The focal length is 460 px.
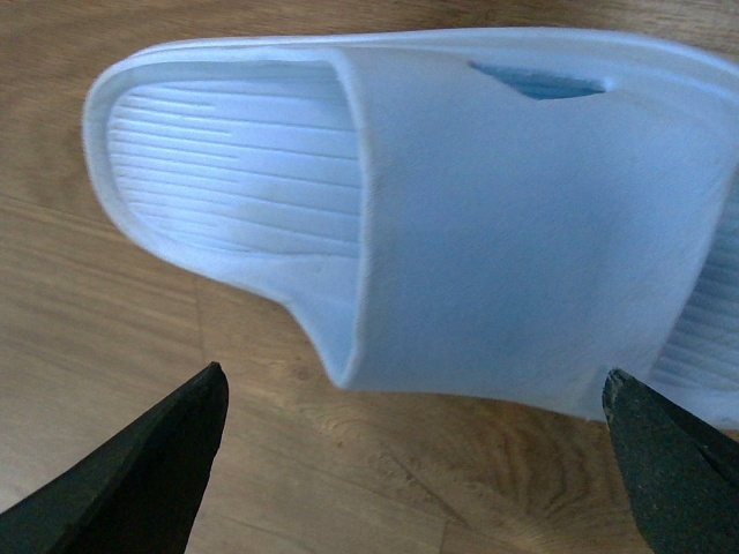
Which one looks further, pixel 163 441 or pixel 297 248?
pixel 297 248

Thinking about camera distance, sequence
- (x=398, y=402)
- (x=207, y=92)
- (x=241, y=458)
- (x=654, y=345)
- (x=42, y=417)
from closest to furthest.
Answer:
(x=654, y=345), (x=207, y=92), (x=398, y=402), (x=241, y=458), (x=42, y=417)

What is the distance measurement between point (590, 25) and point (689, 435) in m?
0.10

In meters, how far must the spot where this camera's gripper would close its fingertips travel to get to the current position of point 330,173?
0.07

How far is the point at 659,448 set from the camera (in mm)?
80

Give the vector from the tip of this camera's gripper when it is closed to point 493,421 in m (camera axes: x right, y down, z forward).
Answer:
(0.039, 0.032, 0.076)

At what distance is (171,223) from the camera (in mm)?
180

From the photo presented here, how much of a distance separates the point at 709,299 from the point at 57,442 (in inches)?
14.89

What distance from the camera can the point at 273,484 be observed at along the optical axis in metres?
0.24

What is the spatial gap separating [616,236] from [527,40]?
0.180 feet

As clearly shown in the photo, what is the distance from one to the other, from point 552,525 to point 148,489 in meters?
0.17

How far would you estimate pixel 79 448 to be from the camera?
30.7 centimetres

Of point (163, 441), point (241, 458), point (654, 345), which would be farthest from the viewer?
point (241, 458)

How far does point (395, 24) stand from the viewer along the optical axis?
0.14m

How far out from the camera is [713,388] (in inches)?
5.00

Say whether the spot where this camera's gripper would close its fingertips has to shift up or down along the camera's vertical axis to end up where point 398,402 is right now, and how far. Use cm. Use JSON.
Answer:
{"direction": "down", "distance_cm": 2.8}

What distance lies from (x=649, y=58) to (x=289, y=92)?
0.10m

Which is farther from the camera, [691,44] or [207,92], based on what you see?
[207,92]

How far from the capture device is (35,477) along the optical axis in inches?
13.82

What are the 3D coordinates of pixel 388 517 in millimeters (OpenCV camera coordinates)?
(9, 112, 220)

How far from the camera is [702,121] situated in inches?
3.97

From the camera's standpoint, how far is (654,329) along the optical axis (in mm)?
104

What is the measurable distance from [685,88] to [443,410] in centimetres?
13.2

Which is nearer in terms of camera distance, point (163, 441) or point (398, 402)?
point (163, 441)

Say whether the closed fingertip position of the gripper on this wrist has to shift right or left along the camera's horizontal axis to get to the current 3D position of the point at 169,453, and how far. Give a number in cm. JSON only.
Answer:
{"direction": "left", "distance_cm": 4.2}

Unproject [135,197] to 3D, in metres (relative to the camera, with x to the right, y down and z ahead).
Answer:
(-0.093, -0.034, 0.182)

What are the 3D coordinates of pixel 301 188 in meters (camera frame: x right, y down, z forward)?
(-0.022, -0.031, 0.152)
